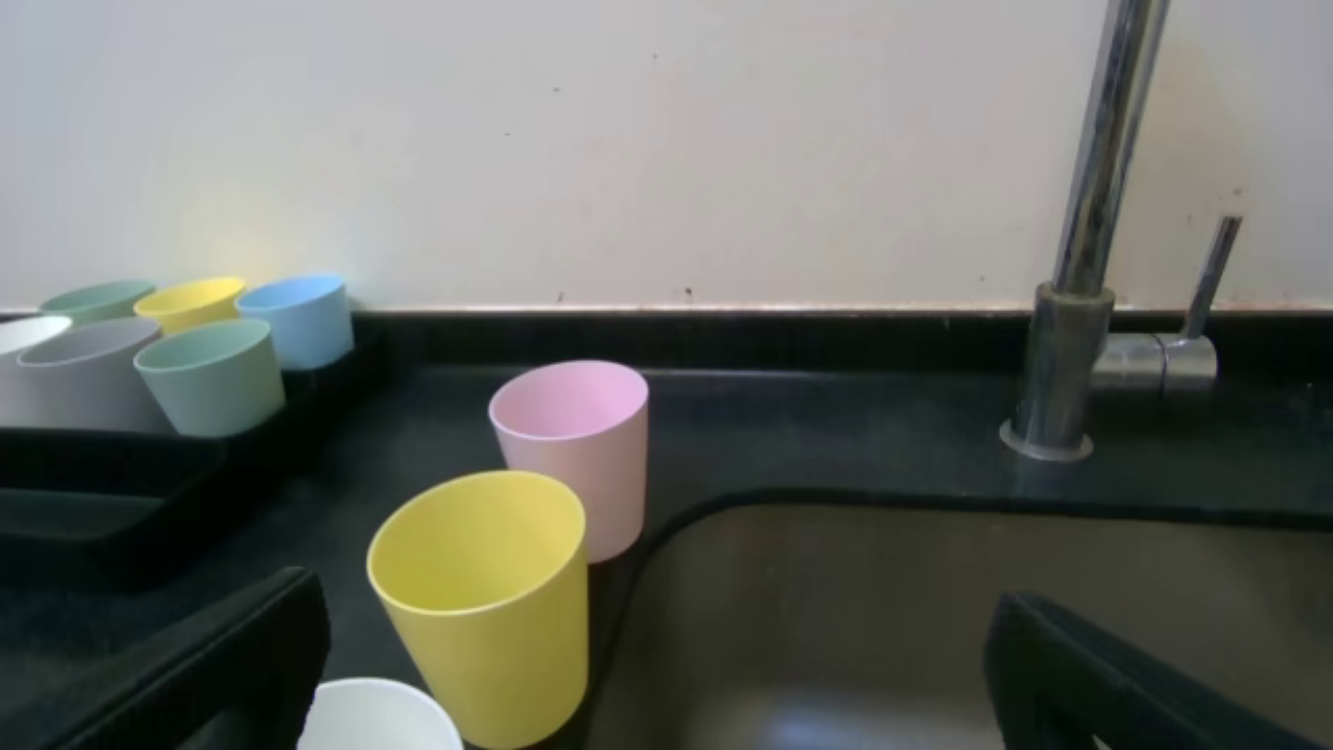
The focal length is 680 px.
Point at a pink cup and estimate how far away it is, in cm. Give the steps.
Position in the image: (571, 407)
Edges: (507, 461), (644, 461)
Size in pixels = 644 - 507 = 137 px
Actual size ≈ 6.4 cm
Depth = focal length × actual size / size in pixels = 680 × 6.4 / 137 = 31.8 cm
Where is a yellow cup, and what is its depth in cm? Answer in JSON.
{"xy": [473, 561], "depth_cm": 27.1}
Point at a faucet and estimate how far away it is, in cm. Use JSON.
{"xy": [1079, 361], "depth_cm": 36.0}
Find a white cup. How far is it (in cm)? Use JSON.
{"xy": [371, 715], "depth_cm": 18.8}
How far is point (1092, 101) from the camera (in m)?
0.326
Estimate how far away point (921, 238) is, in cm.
47.2
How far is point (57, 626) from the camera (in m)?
0.331
